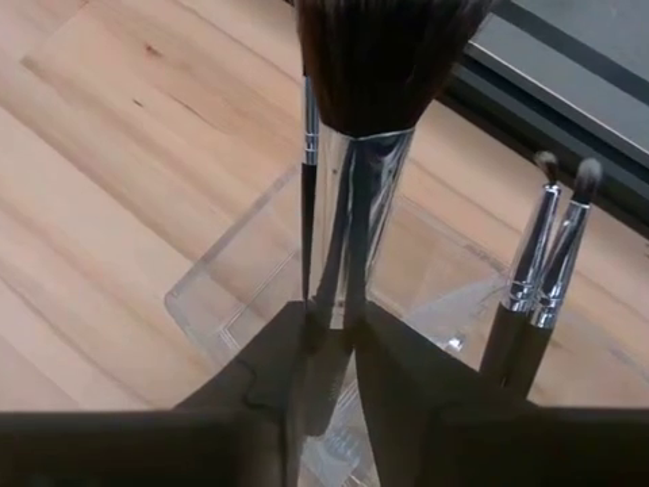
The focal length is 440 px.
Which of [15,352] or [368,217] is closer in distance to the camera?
[368,217]

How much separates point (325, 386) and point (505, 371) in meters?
0.044

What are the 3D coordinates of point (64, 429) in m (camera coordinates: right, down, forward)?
(-0.020, 0.015, 0.032)

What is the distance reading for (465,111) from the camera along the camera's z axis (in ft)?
0.697

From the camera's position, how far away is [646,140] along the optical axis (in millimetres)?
225

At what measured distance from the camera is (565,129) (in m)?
0.202

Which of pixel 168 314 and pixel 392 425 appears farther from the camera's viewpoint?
pixel 168 314

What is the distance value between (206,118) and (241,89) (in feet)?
0.073

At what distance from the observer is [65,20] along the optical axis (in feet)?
0.670

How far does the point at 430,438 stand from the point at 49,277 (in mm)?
168

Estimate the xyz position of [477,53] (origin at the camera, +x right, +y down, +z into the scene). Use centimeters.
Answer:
(7.0, -8.7, 20.7)

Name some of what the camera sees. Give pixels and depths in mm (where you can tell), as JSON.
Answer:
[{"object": "clear plastic holder", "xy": [227, 292]}, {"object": "silver ferrule", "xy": [356, 203], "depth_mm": 77}, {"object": "fluffy-tipped brush", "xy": [383, 54], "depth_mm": 61}]

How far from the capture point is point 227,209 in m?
0.190

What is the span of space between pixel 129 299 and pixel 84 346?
0.082ft

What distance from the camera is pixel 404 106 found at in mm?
66

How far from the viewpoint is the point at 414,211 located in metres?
0.200

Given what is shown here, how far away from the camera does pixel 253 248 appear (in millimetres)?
186
